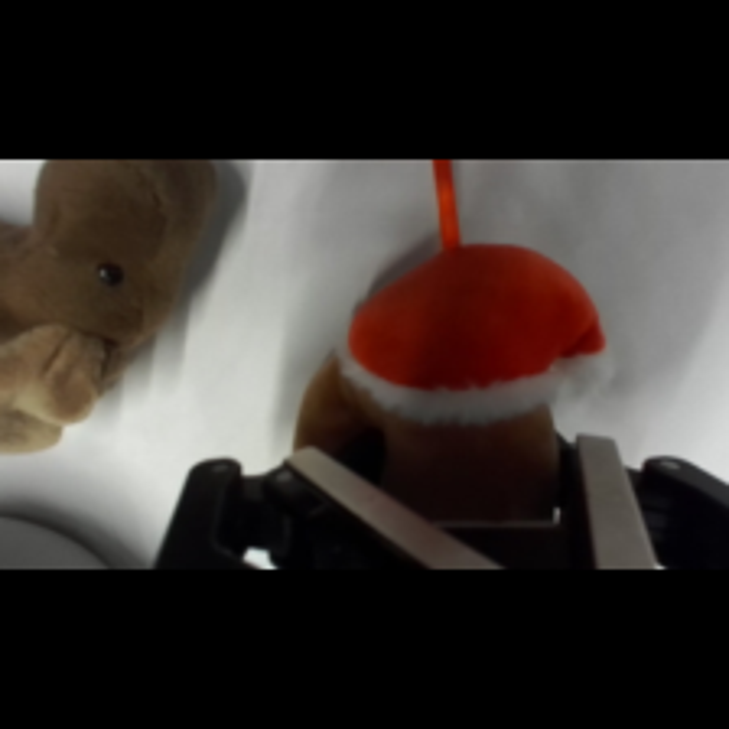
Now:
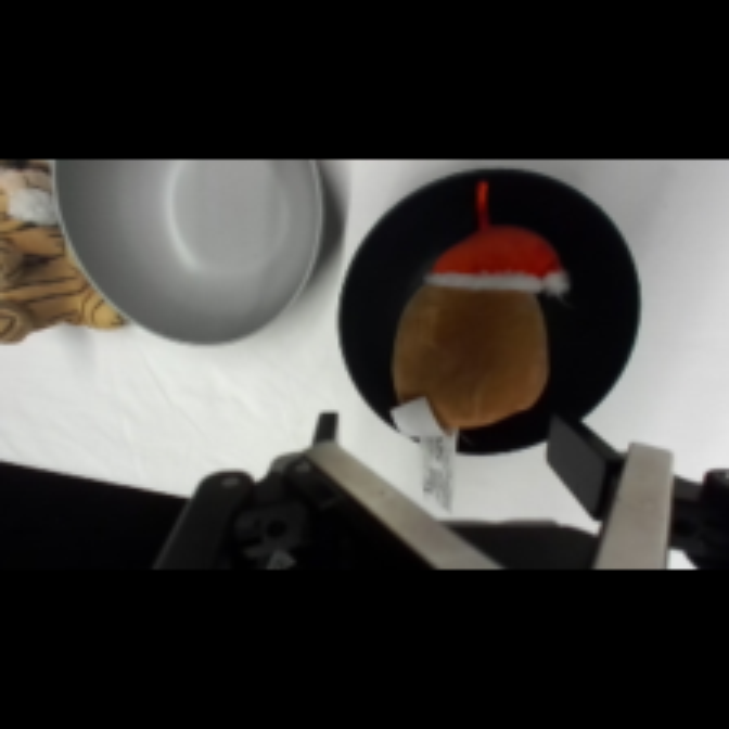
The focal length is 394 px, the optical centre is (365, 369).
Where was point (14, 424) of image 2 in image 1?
out of view
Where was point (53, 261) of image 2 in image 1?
out of view
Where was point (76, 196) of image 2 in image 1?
out of view
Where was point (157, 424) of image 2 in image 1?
out of view
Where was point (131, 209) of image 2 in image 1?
out of view
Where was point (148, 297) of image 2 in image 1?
out of view
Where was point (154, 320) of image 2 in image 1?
out of view
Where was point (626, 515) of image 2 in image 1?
on the gripper
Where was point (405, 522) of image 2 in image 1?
on the gripper
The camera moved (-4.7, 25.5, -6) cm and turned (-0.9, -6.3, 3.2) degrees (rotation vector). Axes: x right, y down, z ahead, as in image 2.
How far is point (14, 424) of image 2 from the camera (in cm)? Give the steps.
Match in image 1: out of view, so can't triangulate
Estimated depth ~ 38.8 cm
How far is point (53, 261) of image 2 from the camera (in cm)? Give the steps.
Match in image 1: out of view, so can't triangulate
Estimated depth ~ 29.3 cm
